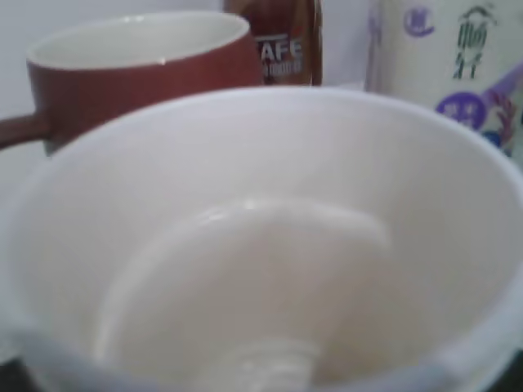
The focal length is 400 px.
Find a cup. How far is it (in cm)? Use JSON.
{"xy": [99, 71], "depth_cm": 11.5}
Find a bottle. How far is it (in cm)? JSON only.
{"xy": [286, 26], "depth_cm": 21.1}
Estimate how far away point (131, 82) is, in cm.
11.5
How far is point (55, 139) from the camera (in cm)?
12.9
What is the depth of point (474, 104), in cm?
14.7
